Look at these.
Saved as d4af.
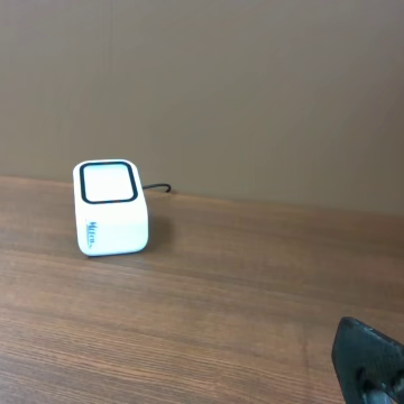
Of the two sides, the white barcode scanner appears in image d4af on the left.
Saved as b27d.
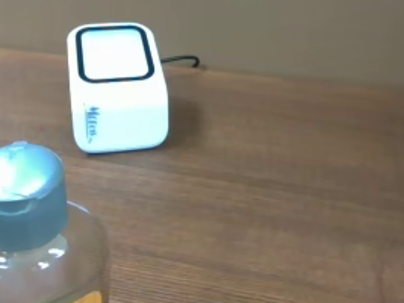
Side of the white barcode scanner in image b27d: left.
